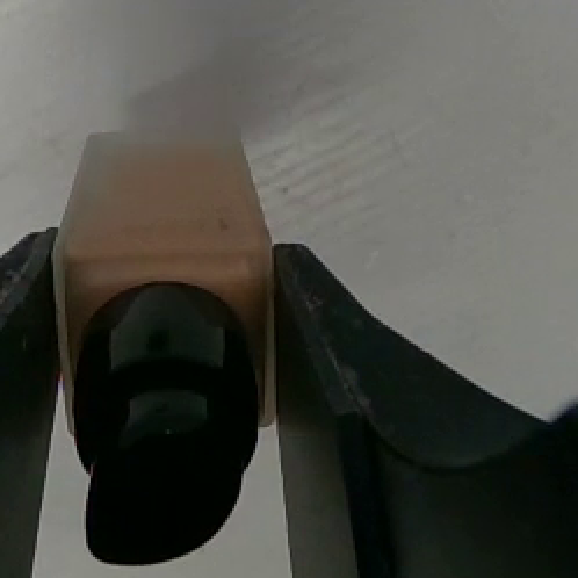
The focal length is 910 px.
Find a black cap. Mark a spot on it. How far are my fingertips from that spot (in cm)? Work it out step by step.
Where the fingertips would meet: at (171, 257), depth ≈ 14.9 cm
Black cap: at (165, 407), depth ≈ 10.4 cm
Forward = object depth - fingertip depth = 10.4 - 14.9 = -4.5 cm
Right of the fingertips ≈ 0.1 cm
Down from the fingertips ≈ 1.2 cm
Total distance = √(forward² + right² + down²) = √((-4.5)² + 0.1² + 1.2²) = 4.7 cm
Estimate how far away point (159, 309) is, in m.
0.12
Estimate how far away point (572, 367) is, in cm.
23.4
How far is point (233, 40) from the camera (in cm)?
20.3
